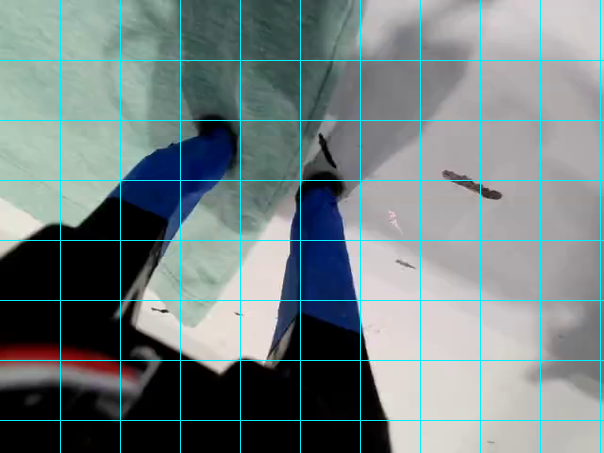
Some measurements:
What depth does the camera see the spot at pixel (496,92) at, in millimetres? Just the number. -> 111
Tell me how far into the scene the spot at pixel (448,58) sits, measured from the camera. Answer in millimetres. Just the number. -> 110
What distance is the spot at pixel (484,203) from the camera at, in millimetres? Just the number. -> 131
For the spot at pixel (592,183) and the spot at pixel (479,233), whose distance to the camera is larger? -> spot at pixel (479,233)
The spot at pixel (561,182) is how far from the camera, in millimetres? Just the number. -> 120
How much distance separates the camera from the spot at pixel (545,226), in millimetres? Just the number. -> 130
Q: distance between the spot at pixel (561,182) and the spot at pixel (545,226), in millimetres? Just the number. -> 15
